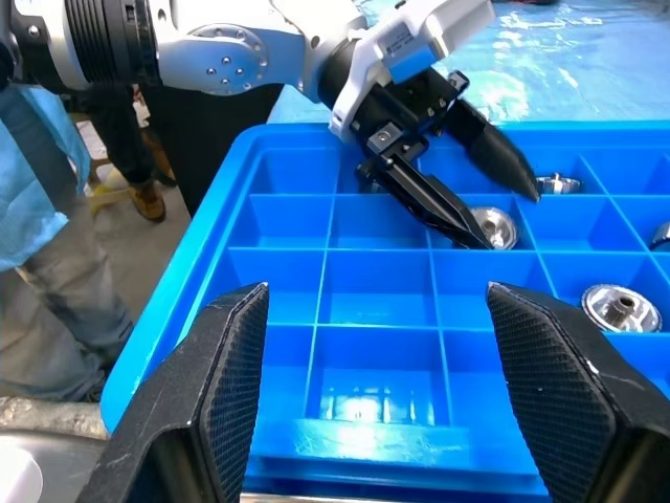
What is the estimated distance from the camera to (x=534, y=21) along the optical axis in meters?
0.619

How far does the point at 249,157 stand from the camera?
0.892 ft

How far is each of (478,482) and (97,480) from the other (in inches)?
4.27

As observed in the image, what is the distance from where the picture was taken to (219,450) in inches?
2.55

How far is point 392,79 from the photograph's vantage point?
0.699 ft

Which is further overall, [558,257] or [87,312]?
[87,312]

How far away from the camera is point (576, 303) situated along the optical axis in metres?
0.219

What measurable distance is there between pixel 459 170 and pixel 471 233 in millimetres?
73

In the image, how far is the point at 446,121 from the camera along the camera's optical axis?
26.0 cm

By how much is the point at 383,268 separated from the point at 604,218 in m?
0.136

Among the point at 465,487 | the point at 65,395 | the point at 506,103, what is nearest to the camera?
the point at 465,487

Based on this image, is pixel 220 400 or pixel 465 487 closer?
pixel 220 400

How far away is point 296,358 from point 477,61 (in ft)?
1.546

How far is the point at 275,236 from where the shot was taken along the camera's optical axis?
0.266 metres

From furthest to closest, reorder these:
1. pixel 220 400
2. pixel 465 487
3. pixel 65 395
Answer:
pixel 65 395, pixel 465 487, pixel 220 400

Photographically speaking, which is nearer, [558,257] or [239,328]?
[239,328]

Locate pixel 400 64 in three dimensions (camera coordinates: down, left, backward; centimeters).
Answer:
(-9.0, -3.3, -19.5)

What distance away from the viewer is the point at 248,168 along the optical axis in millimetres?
269

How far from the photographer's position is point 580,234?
0.252 meters

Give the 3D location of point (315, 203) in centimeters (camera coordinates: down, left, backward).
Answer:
(-3.1, 0.9, -25.2)

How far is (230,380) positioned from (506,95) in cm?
45.7

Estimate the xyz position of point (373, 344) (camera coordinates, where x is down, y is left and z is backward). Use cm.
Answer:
(4.1, -1.9, -18.6)

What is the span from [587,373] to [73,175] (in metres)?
0.880
